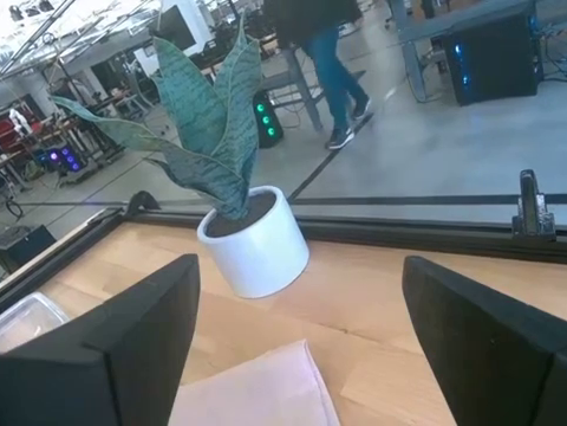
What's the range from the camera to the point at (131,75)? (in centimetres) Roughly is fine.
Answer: 376
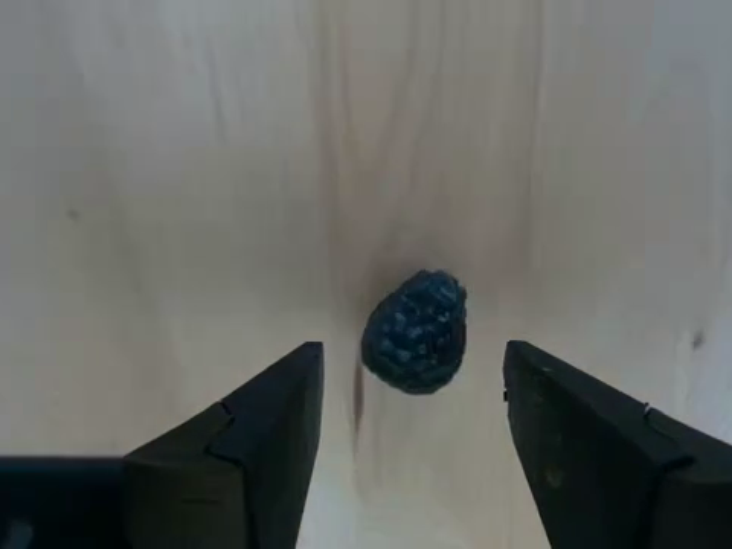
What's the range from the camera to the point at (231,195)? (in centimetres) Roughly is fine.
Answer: 11
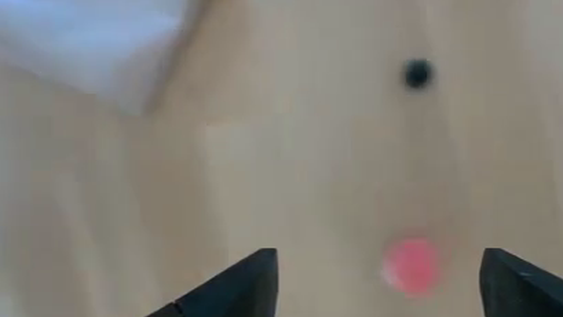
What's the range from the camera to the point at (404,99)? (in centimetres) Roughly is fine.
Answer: 24
